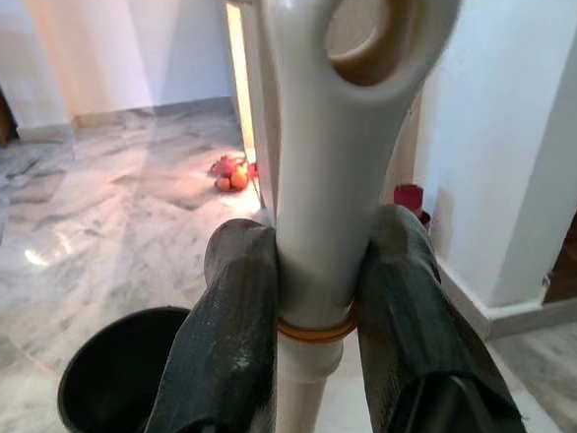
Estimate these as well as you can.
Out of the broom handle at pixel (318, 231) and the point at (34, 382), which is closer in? I'd say the broom handle at pixel (318, 231).
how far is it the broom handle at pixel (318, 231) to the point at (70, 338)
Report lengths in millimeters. Around 1211 mm.
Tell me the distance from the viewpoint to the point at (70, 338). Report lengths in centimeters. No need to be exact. Looks like 108 cm.
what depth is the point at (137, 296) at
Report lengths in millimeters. Close to 1200 mm.
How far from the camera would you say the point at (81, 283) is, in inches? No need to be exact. Maybe 50 in.
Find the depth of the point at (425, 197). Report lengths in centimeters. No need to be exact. I'd estimate 115 cm.
